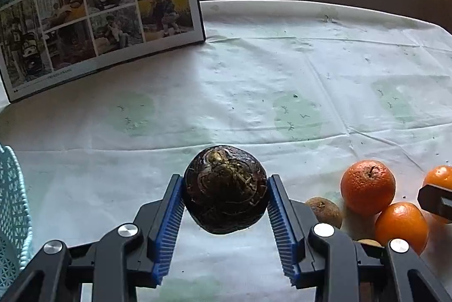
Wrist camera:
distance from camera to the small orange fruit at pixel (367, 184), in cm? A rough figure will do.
14

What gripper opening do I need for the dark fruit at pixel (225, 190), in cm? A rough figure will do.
4

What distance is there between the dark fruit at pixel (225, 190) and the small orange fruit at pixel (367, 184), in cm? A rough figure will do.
10

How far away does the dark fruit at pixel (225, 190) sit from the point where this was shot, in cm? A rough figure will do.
10

